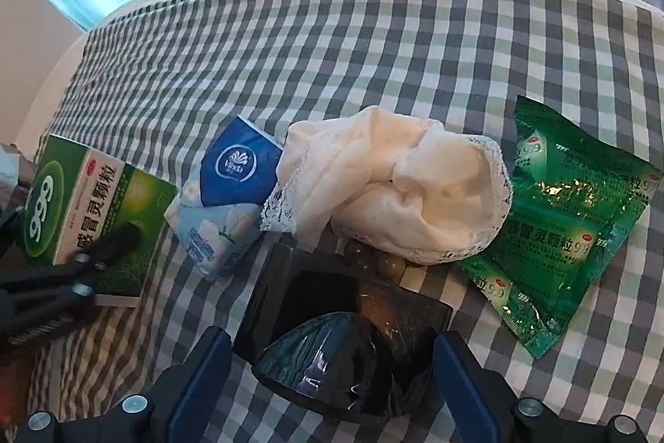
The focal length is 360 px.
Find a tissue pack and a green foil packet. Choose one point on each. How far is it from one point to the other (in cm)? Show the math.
Tissue pack: pixel (213, 216), depth ≈ 17.8 cm
Green foil packet: pixel (582, 193), depth ≈ 12.3 cm
Difference in the image plane ≈ 16.8 cm
Depth difference = 17.8 − 12.3 = 5.5 cm
Total distance = √(difference in the image plane² + depth difference²) = √(16.8² + 5.5²) = 17.7 cm
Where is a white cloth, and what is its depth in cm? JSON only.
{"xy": [421, 193], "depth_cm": 14.2}
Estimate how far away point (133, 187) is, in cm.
19.2
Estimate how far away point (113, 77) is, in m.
0.316
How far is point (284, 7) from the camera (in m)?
0.236
